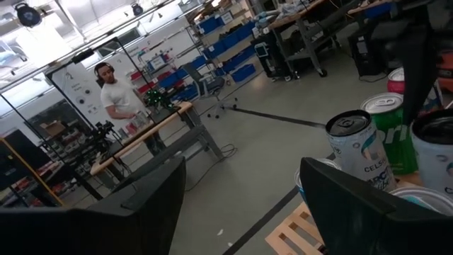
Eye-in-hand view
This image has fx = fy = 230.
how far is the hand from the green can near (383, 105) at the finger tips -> The straight-line distance between the gripper tips and the green can is 0.315 m.
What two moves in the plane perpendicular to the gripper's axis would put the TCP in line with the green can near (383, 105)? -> The sideways and vertical offset from the gripper's axis to the green can near (383, 105) is 0.216 m to the right and 0.025 m down.
